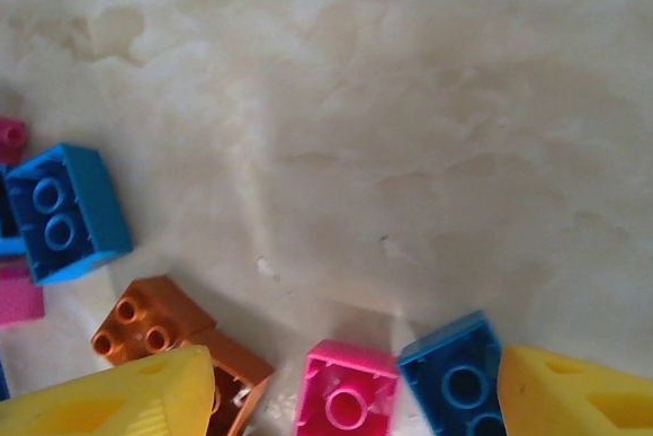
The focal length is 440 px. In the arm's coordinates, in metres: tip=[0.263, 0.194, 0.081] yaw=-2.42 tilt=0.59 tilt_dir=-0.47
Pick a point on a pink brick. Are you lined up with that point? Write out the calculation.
Pink brick: pixel (347, 398)
Spot straight below the gripper: (401, 313)
Error right in the image ≈ -0.017 m
Error up in the image ≈ -0.027 m
Image right, in the arm's axes = (cos(yaw), sin(yaw)) = (cos(-2.42), sin(-2.42)) = (-0.751, -0.661)
Image up, in the arm's axes = (-sin(yaw), cos(yaw)) = (0.661, -0.751)
Move = error right × image right + error up × image up = -0.017 × (-0.751, -0.661) + (-0.027) × (0.661, -0.751) = (-0.005, 0.032) m
Goal = tip + move = (0.263, 0.194) + (-0.005, 0.032) = (0.258, 0.226) m
Distance to move = √((-0.005)² + 0.032²) = 0.032 m
Lined up (within 0.02 m)? 0.032 ≥ 0.02, so no
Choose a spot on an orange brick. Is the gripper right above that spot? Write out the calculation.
Orange brick: pixel (154, 314)
Spot straight below the gripper: (401, 313)
Error right in the image ≈ -0.090 m
Error up in the image ≈ 0.001 m
Image right, in the arm's axes = (cos(yaw), sin(yaw)) = (cos(-2.42), sin(-2.42)) = (-0.751, -0.661)
Image up, in the arm's axes = (-sin(yaw), cos(yaw)) = (0.661, -0.751)
Move = error right × image right + error up × image up = -0.090 × (-0.751, -0.661) + 0.001 × (0.661, -0.751) = (0.068, 0.059) m
Goal = tip + move = (0.263, 0.194) + (0.068, 0.059) = (0.331, 0.253) m
Distance to move = √(0.068² + 0.059²) = 0.090 m
Lined up (within 0.02 m)? 0.090 ≥ 0.02, so no
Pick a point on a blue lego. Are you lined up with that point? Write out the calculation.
Blue lego: pixel (62, 196)
Spot straight below the gripper: (401, 313)
Error right in the image ≈ -0.129 m
Error up in the image ≈ 0.046 m
Image right, in the arm's axes = (cos(yaw), sin(yaw)) = (cos(-2.42), sin(-2.42)) = (-0.751, -0.661)
Image up, in the arm's axes = (-sin(yaw), cos(yaw)) = (0.661, -0.751)
Move = error right × image right + error up × image up = -0.129 × (-0.751, -0.661) + 0.046 × (0.661, -0.751) = (0.127, 0.051) m
Goal = tip + move = (0.263, 0.194) + (0.127, 0.051) = (0.390, 0.245) m
Distance to move = √(0.127² + 0.051²) = 0.137 m
Lined up (within 0.02 m)? 0.137 ≥ 0.02, so no
